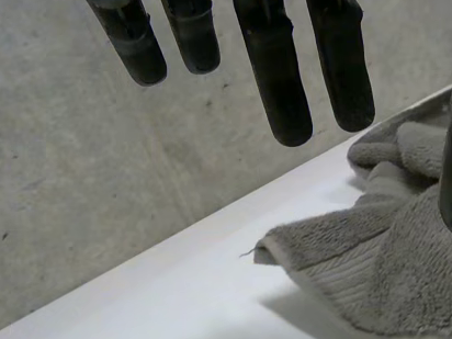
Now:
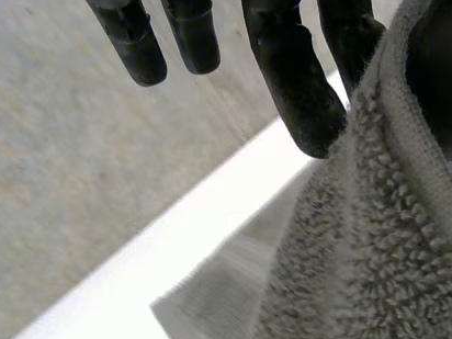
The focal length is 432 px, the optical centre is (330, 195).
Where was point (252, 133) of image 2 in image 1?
[202, 213]
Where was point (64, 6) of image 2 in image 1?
[11, 45]
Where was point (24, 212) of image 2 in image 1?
out of view
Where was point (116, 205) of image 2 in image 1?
[14, 274]
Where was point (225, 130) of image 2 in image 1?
[171, 205]
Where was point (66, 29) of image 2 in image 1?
[6, 68]
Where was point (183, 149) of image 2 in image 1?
[115, 220]
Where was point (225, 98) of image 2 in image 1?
[178, 170]
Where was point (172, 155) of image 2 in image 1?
[100, 224]
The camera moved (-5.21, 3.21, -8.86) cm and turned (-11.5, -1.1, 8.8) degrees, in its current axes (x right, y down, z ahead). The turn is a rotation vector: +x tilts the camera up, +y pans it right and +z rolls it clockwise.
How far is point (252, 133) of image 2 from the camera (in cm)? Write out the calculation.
Same point in image 1: (202, 213)
Lens distortion: small
Without the rotation = (202, 213) rotated by (11.5, 1.1, -8.8) degrees = (208, 145)
Disparity in x = 208 - 252 = -44 px
Pixels from centre = 208 - 330 = -122 px
Depth = (focal length * move right - pixels from centre * move ahead) / disparity = (432 * (-5.21) - (-122) * (-8.86)) / (-44) = (-2250.72 - 1080.92) / (-44) = -3331.64 / (-44) = 75.7 cm
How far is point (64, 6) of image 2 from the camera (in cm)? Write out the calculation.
Same point in image 1: (11, 45)
Lens distortion: small
Without the rotation = (11, 45) rotated by (11.5, 1.1, -8.8) degrees = (-29, -1)
Disparity in x = -29 - 64 = -93 px
Pixels from centre = -29 - 330 = -359 px
Depth = (focal length * move right - pixels from centre * move ahead) / disparity = (432 * (-5.21) - (-359) * (-8.86)) / (-93) = (-2250.72 - 3180.74) / (-93) = -5431.46 / (-93) = 58.4 cm
